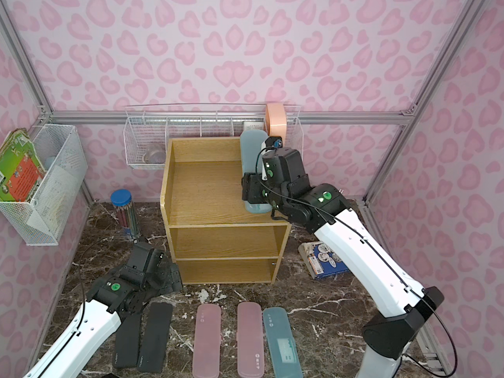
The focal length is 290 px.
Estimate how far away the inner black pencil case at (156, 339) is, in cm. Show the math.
Opposite edges: (148, 373), (163, 305)
Actual size ~ 19.9 cm
Apparent size = sqrt((163 - 148)**2 + (373 - 305)**2) = 70 px
Depth = focal length * actual size / apparent size = 290 * 19.9 / 70 = 82.4 cm
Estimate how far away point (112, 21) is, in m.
0.791
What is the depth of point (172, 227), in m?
0.737
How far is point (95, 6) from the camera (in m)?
0.759
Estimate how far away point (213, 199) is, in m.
0.789
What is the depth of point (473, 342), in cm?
78.6
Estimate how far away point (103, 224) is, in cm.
117.1
